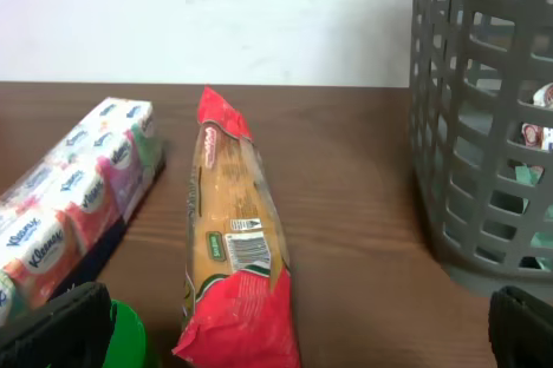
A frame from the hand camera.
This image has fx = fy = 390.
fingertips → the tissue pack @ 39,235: 22 centimetres.
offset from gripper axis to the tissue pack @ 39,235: 17 centimetres left and 7 centimetres down.
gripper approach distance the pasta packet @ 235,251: 13 centimetres.
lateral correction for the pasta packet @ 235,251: 4 centimetres left.
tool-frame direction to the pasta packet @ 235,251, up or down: Down.
